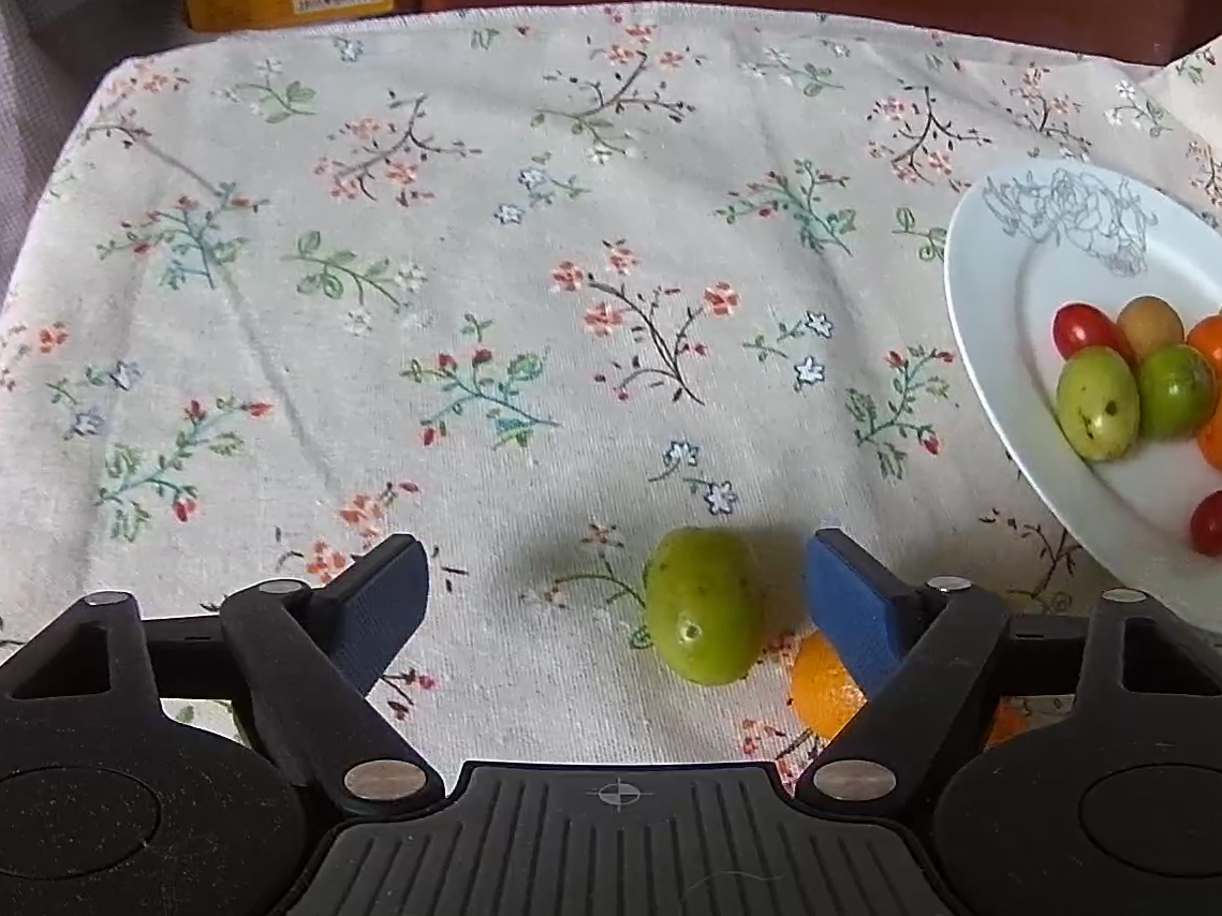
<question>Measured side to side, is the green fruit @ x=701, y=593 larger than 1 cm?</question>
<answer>yes</answer>
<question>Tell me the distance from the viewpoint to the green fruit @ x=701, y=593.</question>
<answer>about 16.1 cm</answer>
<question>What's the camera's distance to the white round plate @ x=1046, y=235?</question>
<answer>about 26.8 cm</answer>
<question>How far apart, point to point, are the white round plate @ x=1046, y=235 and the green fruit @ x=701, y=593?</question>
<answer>about 20.1 cm</answer>
